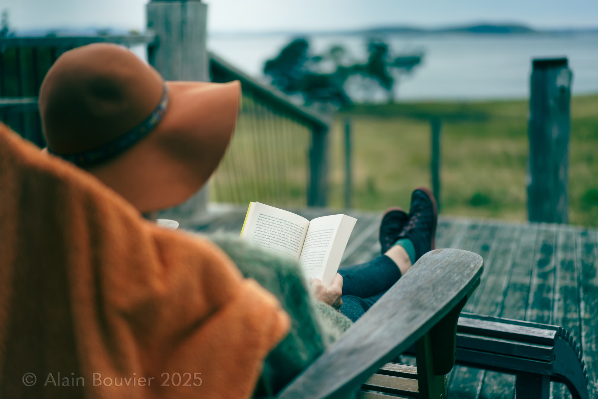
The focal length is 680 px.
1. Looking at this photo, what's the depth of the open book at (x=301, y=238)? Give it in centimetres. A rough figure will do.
~161 centimetres
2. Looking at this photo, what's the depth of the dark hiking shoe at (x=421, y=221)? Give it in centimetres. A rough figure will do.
~203 centimetres
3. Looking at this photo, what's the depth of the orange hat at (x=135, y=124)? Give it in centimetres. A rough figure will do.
~116 centimetres
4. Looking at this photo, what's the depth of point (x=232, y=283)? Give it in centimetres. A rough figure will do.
~104 centimetres
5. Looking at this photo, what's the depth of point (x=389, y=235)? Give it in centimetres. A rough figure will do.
~212 centimetres
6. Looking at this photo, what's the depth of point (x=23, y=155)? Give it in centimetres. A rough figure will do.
~101 centimetres
